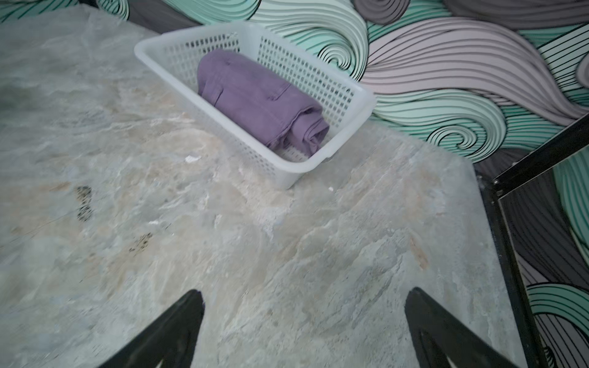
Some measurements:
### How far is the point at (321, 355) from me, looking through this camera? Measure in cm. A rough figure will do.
24 centimeters

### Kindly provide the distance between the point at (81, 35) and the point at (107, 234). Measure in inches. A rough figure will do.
20 inches

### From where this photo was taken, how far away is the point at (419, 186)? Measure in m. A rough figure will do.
0.44 meters

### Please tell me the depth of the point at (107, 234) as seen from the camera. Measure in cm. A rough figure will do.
26 centimeters

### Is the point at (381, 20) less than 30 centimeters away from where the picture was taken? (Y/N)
N

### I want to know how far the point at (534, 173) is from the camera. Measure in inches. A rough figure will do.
18 inches

